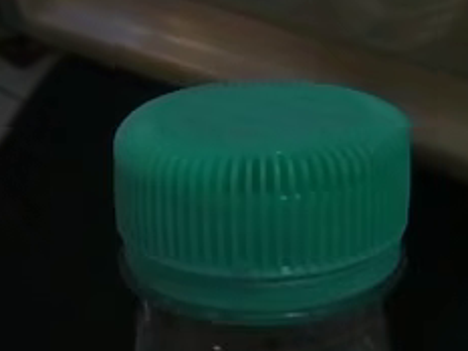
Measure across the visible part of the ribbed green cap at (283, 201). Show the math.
Physical span ≈ 2.8 cm
Edges: (115, 201), (408, 201)
Apparent span = 408 − 115 = 293 px
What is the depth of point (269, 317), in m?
0.073
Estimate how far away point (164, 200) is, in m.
0.073
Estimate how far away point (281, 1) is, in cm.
42.6
